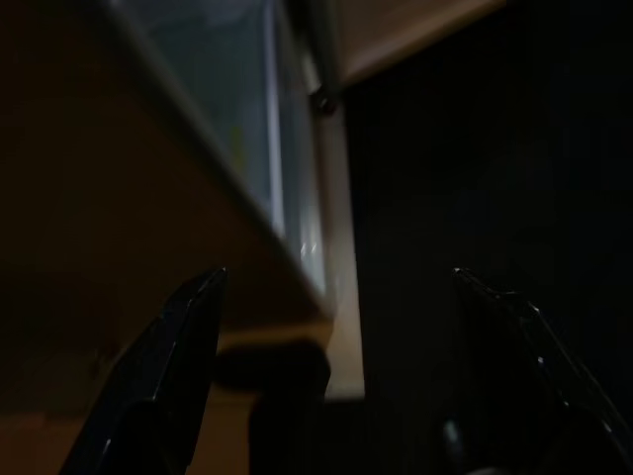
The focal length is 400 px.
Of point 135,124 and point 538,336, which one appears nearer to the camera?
point 538,336

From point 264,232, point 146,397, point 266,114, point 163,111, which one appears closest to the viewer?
point 146,397

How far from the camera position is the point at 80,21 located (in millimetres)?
123

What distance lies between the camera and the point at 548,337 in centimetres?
7.5

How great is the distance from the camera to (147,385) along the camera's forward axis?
0.066m

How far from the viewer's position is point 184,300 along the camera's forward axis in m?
0.085

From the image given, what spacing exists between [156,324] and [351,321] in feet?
2.032

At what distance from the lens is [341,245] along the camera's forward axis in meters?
0.731

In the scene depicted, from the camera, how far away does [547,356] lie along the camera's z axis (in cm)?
7.1

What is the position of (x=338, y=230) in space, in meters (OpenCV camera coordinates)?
(0.032, -0.014, 0.747)

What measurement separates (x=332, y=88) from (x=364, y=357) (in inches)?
20.75

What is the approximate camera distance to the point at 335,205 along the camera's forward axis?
76.9cm

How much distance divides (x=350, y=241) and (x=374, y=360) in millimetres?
211

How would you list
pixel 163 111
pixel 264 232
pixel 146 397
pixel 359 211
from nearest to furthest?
1. pixel 146 397
2. pixel 163 111
3. pixel 264 232
4. pixel 359 211

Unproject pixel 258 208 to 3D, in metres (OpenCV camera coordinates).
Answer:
(-0.043, -0.020, 0.277)

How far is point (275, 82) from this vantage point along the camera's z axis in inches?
22.32

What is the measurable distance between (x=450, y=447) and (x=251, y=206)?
511 mm

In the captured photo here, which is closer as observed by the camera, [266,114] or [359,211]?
[266,114]

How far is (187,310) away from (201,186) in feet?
0.503

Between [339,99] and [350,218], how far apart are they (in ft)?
0.923

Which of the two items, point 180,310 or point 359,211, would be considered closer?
point 180,310

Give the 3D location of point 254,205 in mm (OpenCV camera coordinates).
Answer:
(-45, -22, 271)

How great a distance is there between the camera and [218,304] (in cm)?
9.8
